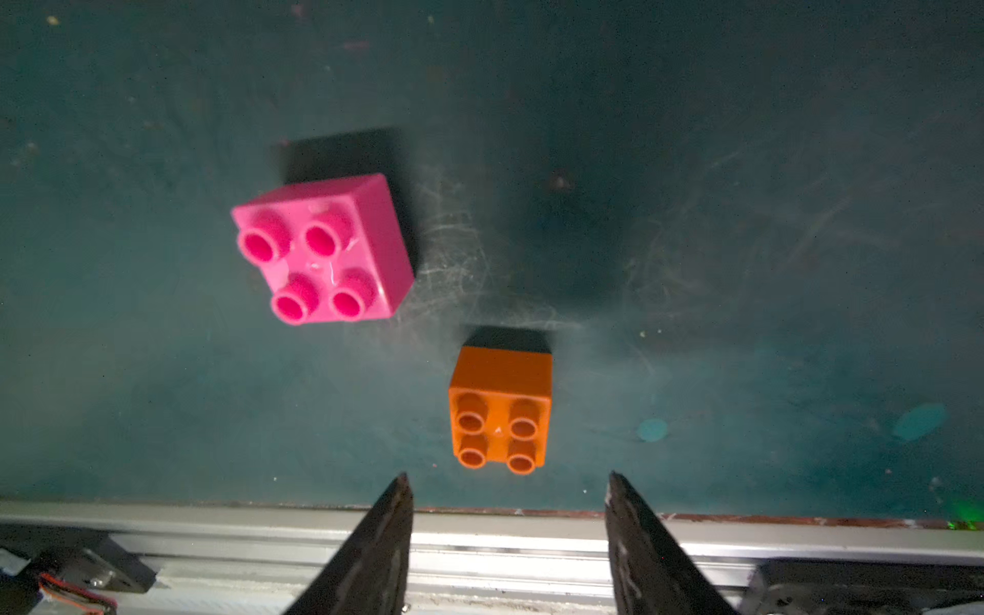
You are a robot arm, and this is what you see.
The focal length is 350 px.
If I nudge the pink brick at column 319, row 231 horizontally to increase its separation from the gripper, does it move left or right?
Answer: left
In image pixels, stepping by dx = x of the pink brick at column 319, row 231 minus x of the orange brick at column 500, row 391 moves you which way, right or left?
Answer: left
